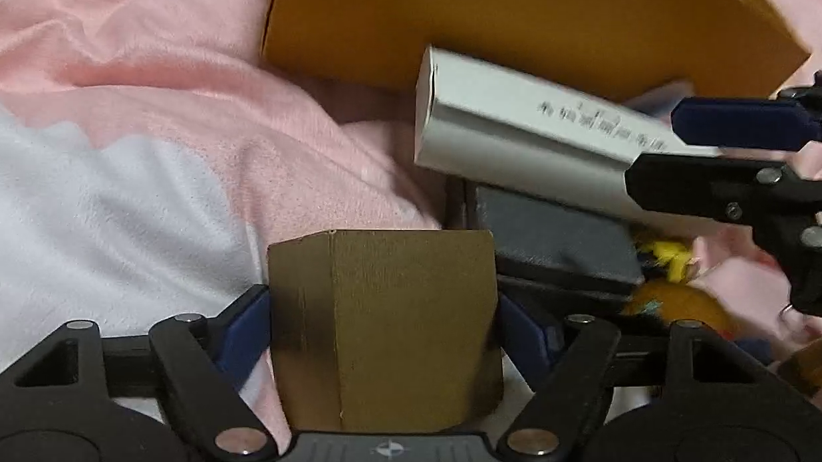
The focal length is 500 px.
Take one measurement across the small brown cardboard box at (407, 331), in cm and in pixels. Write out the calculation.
Actual span ≈ 6.0 cm
Edge pixels: (271, 333), (493, 330)
Span in the image = √((493 - 271)² + (333 - 330)²) = 222 px
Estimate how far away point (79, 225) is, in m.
0.113
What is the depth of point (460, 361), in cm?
12.3
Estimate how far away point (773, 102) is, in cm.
13.0
